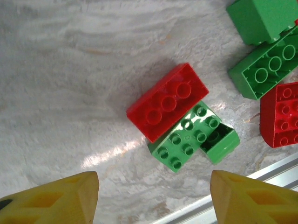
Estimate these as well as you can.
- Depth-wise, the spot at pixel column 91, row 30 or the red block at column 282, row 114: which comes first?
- The spot at pixel column 91, row 30.
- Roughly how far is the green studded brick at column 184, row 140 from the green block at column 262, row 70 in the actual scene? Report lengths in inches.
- 3.7 in.
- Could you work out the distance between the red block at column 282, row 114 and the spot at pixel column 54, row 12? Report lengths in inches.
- 8.6 in.
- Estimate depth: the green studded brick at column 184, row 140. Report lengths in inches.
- 6.3 in.
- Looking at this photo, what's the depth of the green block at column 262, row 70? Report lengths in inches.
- 6.3 in.
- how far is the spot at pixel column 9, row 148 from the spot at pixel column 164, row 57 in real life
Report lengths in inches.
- 6.0 in.
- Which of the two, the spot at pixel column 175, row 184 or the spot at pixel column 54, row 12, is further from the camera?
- The spot at pixel column 175, row 184.
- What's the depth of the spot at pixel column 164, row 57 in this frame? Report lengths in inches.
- 6.3 in.
